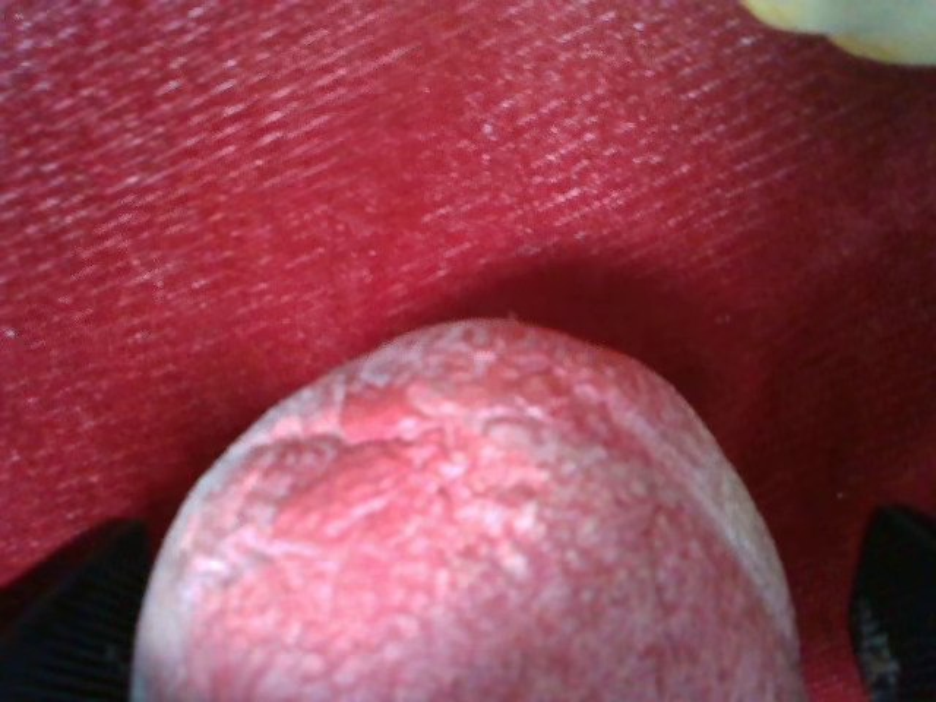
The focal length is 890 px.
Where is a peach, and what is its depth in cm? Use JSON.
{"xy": [481, 540], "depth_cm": 7.4}
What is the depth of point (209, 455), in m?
0.127
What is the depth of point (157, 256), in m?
0.116
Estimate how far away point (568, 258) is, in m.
0.121
